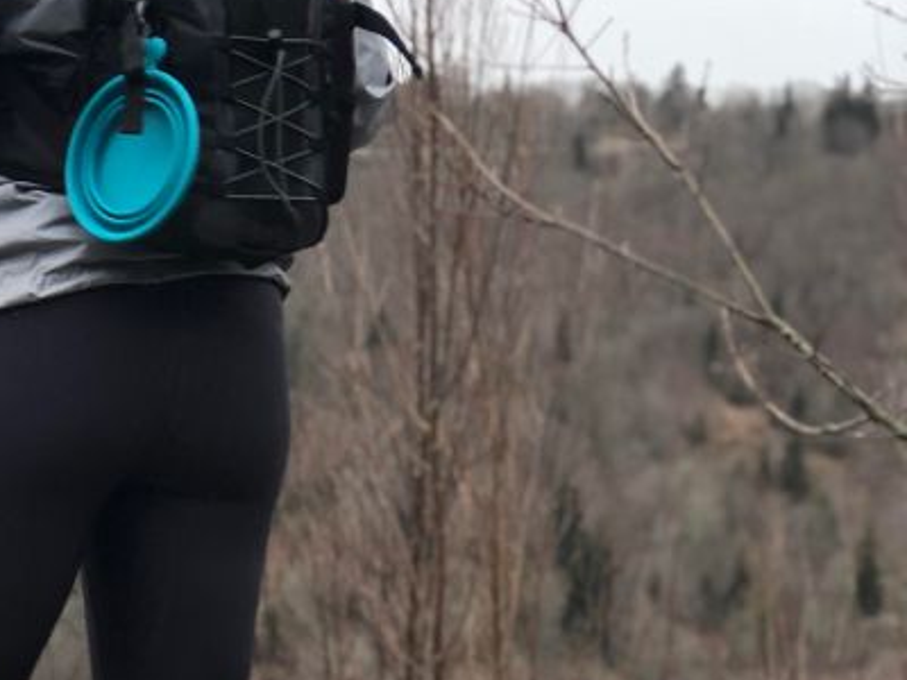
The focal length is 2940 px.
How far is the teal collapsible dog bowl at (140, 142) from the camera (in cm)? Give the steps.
Edges: (143, 40), (141, 243)
Actual size ≈ 32.0 cm
Apparent size = √((143 − 141)² + (243 − 40)²) = 203 px
Distance from the camera = focal length × actual size / apparent size = 2940 × 32.0 / 203 = 463.4 cm
